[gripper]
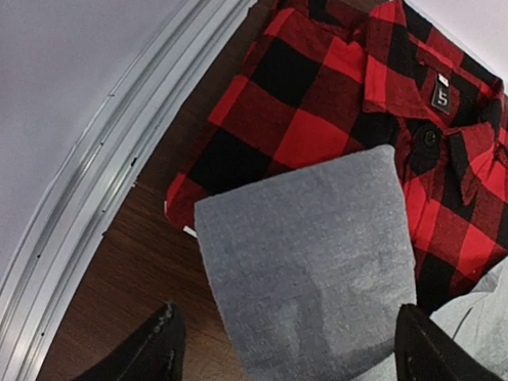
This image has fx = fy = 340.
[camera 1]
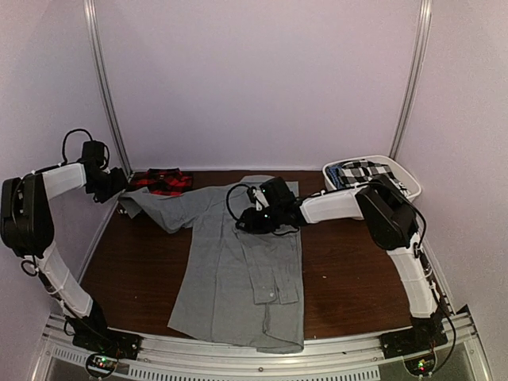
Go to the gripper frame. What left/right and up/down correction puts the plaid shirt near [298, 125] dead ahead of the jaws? right: 0.5 cm / up: 1.0 cm
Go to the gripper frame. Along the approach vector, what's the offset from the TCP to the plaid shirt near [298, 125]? approx. 13.7 cm
